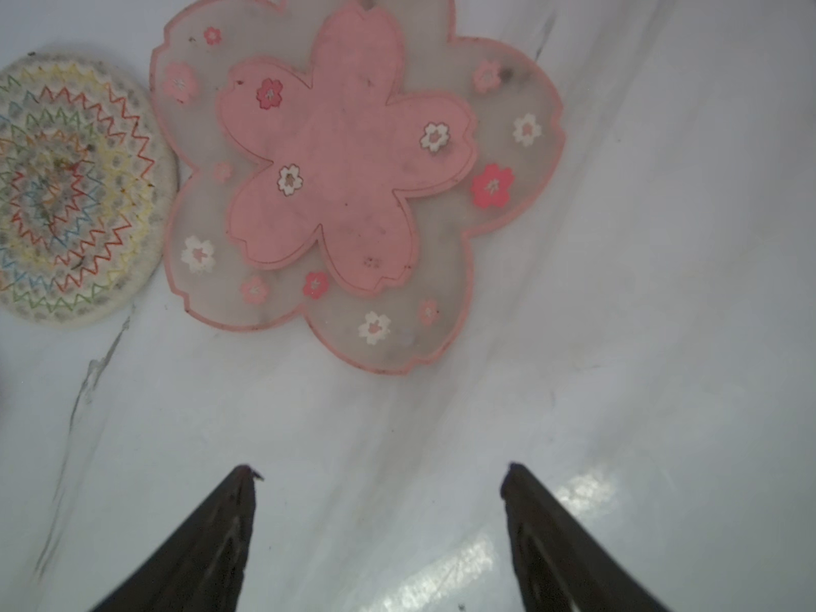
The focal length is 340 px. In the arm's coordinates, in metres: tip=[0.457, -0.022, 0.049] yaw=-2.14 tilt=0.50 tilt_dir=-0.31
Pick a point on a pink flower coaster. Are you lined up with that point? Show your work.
Pink flower coaster: pixel (366, 136)
Spot straight below the gripper: (386, 433)
Error right in the image ≈ -0.007 m
Error up in the image ≈ 0.105 m
Image right, in the arm's axes = (cos(yaw), sin(yaw)) = (cos(-2.14), sin(-2.14)) = (-0.539, -0.842)
Image up, in the arm's axes = (-sin(yaw), cos(yaw)) = (0.842, -0.539)
Move = error right * image right + error up * image up = -0.007 * (-0.539, -0.842) + 0.105 * (0.842, -0.539) = (0.092, -0.051) m
Goal = tip + move = (0.457, -0.022) + (0.092, -0.051) = (0.549, -0.073) m
Distance to move = sqrt(0.092^2 + (-0.051)^2) = 0.105 m
Lined up (within 0.02 m)? 0.105 >= 0.02, so no
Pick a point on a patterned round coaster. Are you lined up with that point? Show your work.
Patterned round coaster: pixel (67, 169)
Spot straight below the gripper: (386, 433)
Error right in the image ≈ -0.129 m
Error up in the image ≈ 0.098 m
Image right, in the arm's axes = (cos(yaw), sin(yaw)) = (cos(-2.14), sin(-2.14)) = (-0.539, -0.842)
Image up, in the arm's axes = (-sin(yaw), cos(yaw)) = (0.842, -0.539)
Move = error right * image right + error up * image up = -0.129 * (-0.539, -0.842) + 0.098 * (0.842, -0.539) = (0.152, 0.056) m
Goal = tip + move = (0.457, -0.022) + (0.152, 0.056) = (0.609, 0.034) m
Distance to move = sqrt(0.152^2 + 0.056^2) = 0.162 m
Lined up (within 0.02 m)? 0.162 >= 0.02, so no
